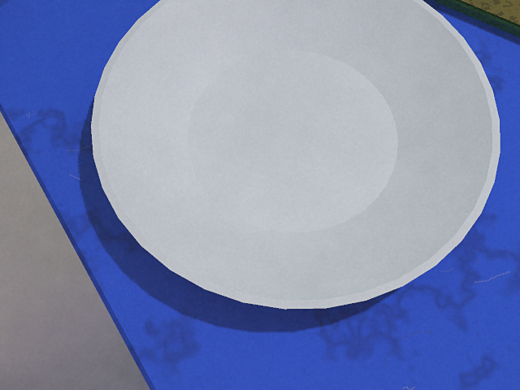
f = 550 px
Question: How far is the plate located at column 296, row 145 from where the picture was taken? Measure in cm.
Answer: 23.8 centimetres

Question: Estimate the distance that separates the plate located at column 296, row 145 and the spot at pixel column 319, row 373. Measure in cm.
Answer: 9.4 centimetres

Question: Report the point-to-point distance between the spot at pixel column 414, row 177 and the spot at pixel column 303, row 49. Measure in cm.
Answer: 8.2 centimetres

Question: depth from camera for the spot at pixel column 303, row 49
Measure in cm.
Answer: 25.9 centimetres

Question: How far off is the spot at pixel column 463, row 90 from whoever took this picture? Measure in cm.
Answer: 23.1 centimetres

Question: What depth would a depth sensor at the camera report for the spot at pixel column 319, row 373? Measure in cm.
Answer: 20.3 centimetres

Question: Between the spot at pixel column 414, row 177 and the spot at pixel column 22, row 250, what's closest to the camera?
Answer: The spot at pixel column 414, row 177

